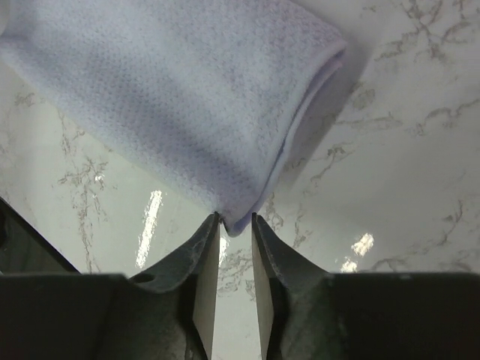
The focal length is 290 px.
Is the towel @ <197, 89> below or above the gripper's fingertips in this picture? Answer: above
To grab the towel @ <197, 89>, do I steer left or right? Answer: left
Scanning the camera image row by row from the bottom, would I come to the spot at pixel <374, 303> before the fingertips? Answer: yes
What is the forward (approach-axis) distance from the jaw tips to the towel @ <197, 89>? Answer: roughly 6.5 cm
